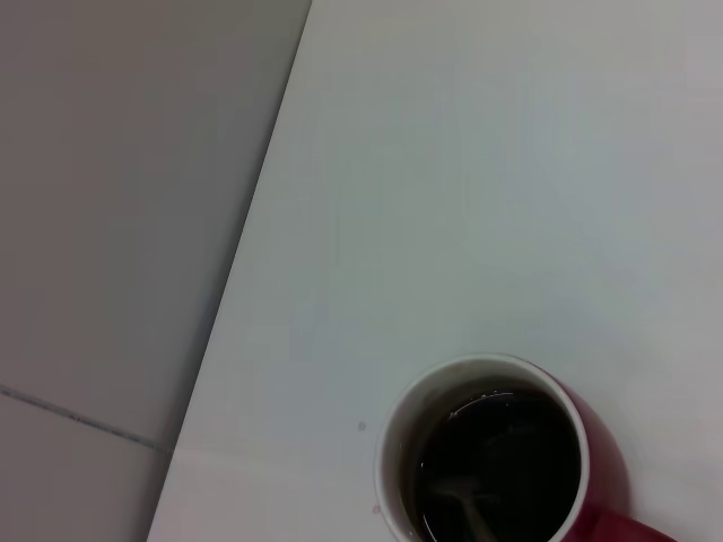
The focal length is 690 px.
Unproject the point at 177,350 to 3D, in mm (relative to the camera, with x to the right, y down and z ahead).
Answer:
(-109, 47, 427)

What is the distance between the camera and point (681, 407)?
307mm

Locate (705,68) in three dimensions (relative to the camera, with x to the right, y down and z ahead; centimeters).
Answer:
(18.9, -11.1, 37.3)

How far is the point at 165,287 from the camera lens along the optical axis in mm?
415

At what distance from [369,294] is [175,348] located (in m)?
0.125

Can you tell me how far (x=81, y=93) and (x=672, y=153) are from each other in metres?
0.307

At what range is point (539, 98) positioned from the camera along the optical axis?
16.27 inches

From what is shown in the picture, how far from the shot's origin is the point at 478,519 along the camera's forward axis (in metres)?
0.304

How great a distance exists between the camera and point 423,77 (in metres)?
0.463

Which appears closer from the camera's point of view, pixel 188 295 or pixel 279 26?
pixel 188 295

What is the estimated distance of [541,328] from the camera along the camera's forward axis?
0.351 metres

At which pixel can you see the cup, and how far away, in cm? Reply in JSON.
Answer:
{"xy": [496, 451], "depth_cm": 31.4}

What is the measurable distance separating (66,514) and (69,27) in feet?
0.805

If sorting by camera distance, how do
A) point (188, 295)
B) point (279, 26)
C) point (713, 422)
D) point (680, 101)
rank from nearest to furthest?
point (713, 422), point (680, 101), point (188, 295), point (279, 26)

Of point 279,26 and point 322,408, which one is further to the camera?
point 279,26

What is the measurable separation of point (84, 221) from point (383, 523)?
0.711 feet

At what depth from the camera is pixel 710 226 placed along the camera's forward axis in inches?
13.24

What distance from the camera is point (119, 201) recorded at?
1.246 ft
